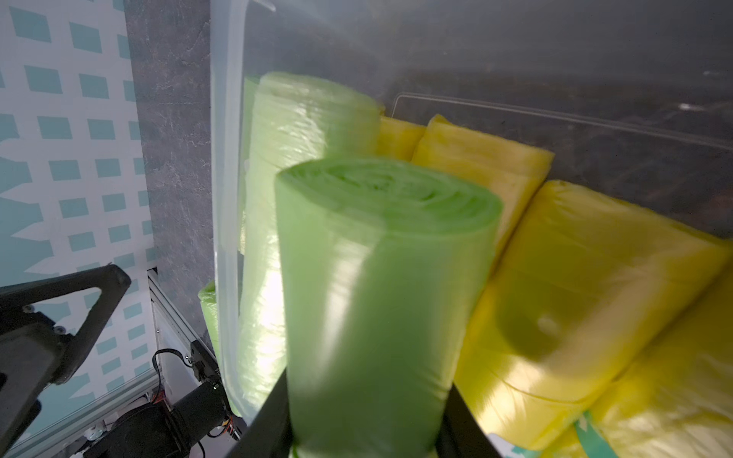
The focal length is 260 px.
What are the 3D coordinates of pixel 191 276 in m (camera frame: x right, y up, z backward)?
(-0.268, -0.081, -0.407)

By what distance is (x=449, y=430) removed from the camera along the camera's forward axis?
0.071m

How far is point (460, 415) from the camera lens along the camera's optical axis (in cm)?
7.3

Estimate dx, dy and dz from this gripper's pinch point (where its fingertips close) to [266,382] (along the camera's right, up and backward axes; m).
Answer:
(-0.043, -0.016, -0.019)

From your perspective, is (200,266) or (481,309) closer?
(481,309)

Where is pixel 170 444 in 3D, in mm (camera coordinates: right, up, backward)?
(-239, -262, -322)

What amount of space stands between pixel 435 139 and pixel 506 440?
0.116 m

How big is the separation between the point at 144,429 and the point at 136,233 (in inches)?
13.37

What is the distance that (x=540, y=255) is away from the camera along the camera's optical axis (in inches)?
3.52

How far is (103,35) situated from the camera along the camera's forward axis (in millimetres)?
376

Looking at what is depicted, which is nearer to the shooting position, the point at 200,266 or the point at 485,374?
the point at 485,374

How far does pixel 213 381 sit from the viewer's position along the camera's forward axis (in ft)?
1.323

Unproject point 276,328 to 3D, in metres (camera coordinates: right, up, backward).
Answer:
(-0.035, -0.041, -0.107)

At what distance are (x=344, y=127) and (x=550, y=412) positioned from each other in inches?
4.73

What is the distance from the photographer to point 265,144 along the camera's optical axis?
90 mm

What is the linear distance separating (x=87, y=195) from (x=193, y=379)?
35.4cm

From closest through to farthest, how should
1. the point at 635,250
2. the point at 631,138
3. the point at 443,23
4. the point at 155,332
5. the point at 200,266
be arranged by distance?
the point at 635,250 < the point at 631,138 < the point at 443,23 < the point at 200,266 < the point at 155,332

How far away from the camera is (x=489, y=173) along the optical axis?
9.3 cm

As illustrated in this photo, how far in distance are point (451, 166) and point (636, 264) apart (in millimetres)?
60

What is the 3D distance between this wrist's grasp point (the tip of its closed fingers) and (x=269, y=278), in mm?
48

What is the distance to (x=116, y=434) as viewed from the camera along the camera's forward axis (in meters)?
0.308

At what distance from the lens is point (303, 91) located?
0.082 meters

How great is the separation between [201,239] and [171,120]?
5.95 inches

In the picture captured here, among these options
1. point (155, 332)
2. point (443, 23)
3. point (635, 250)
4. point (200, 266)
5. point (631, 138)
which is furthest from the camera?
point (155, 332)

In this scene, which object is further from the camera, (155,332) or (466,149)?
(155,332)

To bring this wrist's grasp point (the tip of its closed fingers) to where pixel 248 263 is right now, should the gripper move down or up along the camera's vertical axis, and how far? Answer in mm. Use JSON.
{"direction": "up", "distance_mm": 34}

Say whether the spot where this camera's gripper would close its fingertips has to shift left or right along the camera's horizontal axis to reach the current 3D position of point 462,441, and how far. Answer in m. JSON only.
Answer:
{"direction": "right", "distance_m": 0.026}
